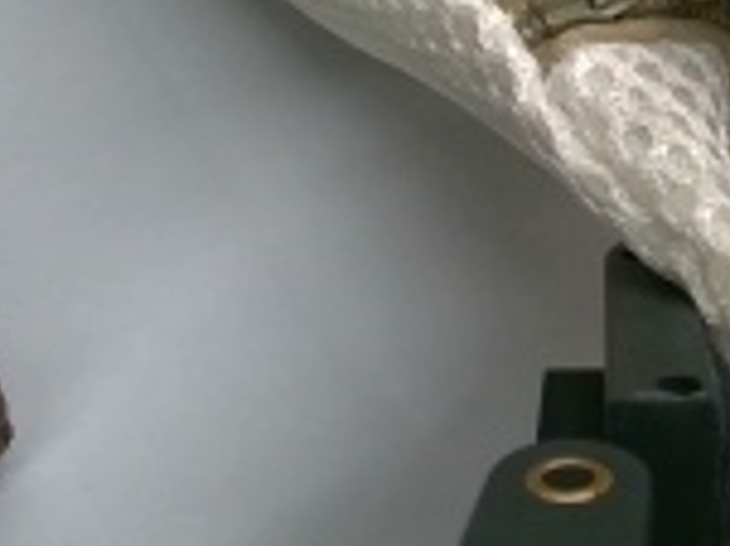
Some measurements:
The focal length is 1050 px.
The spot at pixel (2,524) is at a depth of 130 mm.
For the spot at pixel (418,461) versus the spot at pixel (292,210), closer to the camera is the spot at pixel (418,461).
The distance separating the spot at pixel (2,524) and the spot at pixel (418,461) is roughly 47 mm.
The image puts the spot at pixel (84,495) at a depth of 132 mm.
